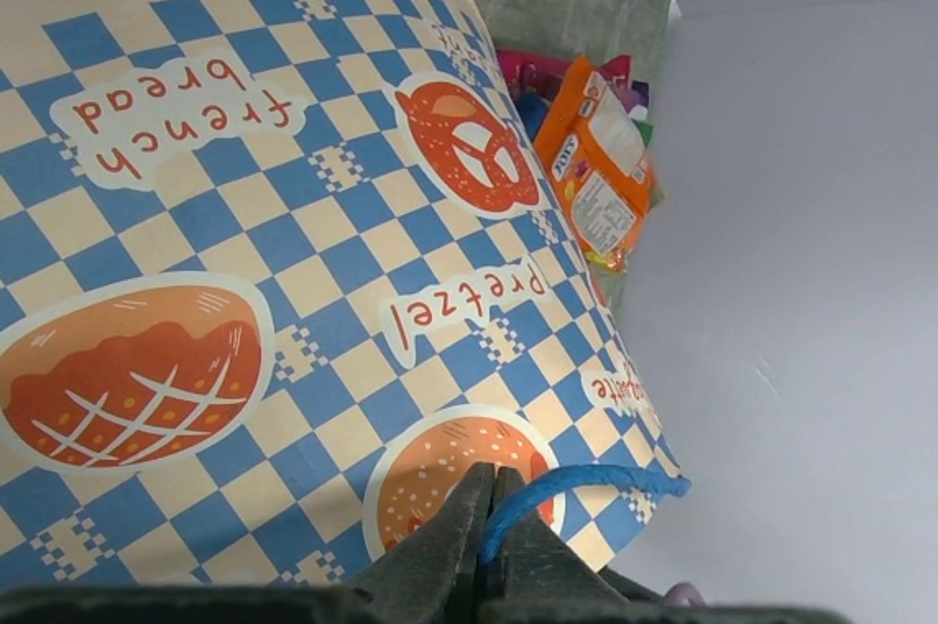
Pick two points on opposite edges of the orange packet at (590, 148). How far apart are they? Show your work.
Actual size ≈ 14.7 cm
Endpoints: (561, 89), (636, 243)
Apparent size = √((636 − 561)² + (243 − 89)²) = 171 px
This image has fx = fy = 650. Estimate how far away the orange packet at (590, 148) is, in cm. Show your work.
Distance = focal length × actual size / apparent size = 650 × 14.7 / 171 = 55.9 cm
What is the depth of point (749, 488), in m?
0.879
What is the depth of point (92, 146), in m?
0.171
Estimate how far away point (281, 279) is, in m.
0.181
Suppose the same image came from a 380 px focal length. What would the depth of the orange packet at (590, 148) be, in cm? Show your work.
Distance = focal length × actual size / apparent size = 380 × 14.7 / 171 = 32.7 cm
